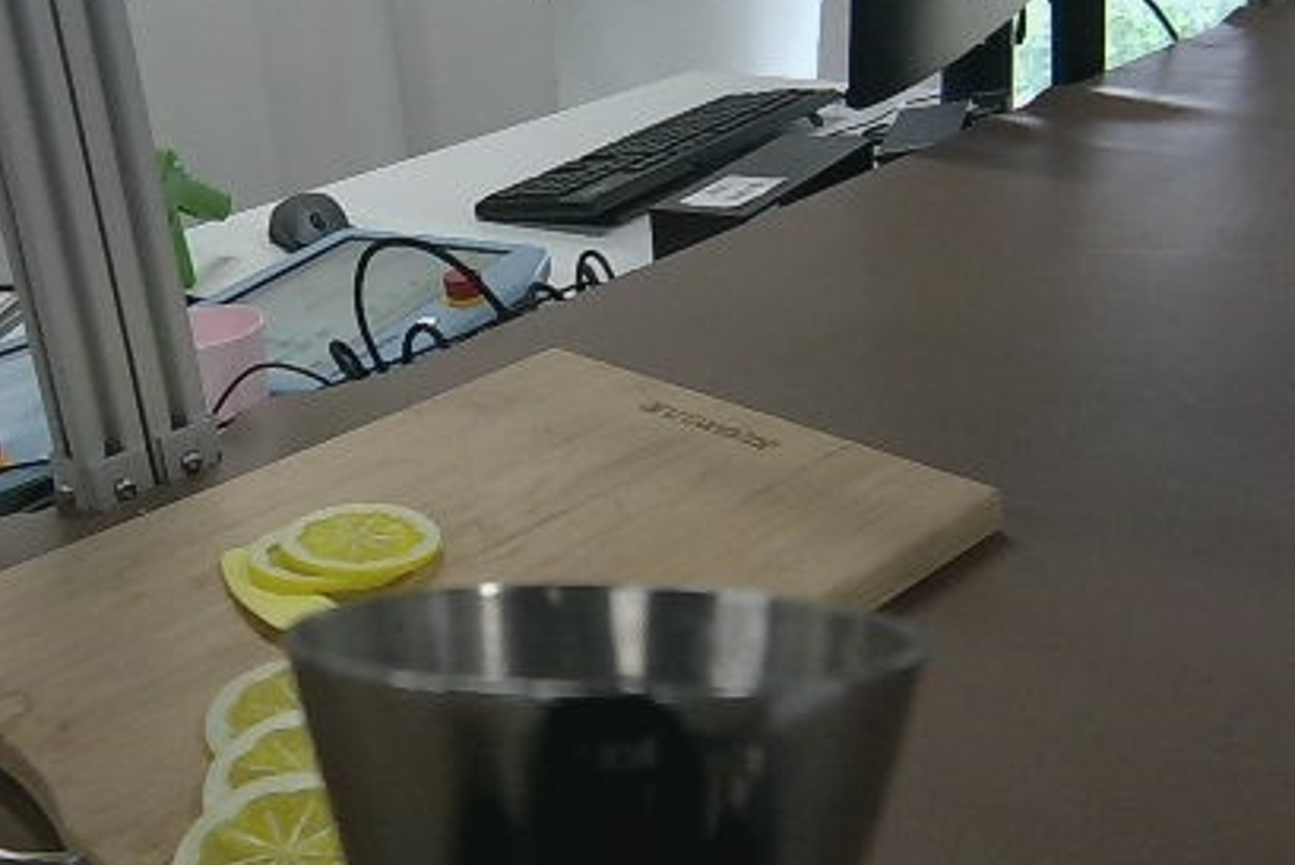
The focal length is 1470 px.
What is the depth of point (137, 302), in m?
0.604
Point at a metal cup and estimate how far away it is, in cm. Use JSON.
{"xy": [612, 793], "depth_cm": 12.2}
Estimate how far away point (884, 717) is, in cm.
13.5
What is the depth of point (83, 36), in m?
0.565
